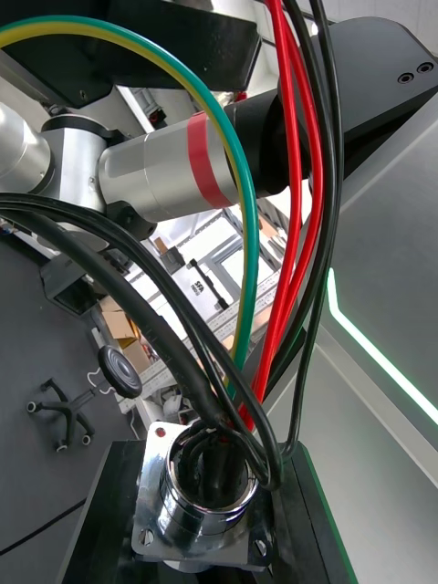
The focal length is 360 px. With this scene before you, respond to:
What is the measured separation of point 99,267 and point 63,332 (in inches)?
104.69

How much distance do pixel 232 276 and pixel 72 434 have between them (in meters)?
2.287

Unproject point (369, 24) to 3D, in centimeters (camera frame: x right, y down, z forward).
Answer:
(11.5, -20.1, 26.6)

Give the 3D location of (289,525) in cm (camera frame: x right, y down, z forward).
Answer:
(1.8, 5.6, 8.4)

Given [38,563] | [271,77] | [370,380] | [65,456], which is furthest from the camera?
[271,77]

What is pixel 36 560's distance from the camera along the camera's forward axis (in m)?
1.673

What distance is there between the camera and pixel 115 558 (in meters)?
0.075

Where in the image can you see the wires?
(294, 228)

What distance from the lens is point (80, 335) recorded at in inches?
107.23

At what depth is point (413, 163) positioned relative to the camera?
0.157 m

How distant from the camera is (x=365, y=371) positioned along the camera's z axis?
151 millimetres

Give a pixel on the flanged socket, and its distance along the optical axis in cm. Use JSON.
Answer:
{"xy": [196, 505], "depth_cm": 8.3}

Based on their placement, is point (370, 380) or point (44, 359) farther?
point (44, 359)

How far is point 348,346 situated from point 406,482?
5.7 centimetres

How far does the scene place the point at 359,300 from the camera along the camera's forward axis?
0.160 meters

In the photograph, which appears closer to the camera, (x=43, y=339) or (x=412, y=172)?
(x=412, y=172)

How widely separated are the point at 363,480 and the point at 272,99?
27.6cm

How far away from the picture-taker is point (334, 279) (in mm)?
169

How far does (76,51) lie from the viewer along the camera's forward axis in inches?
5.13
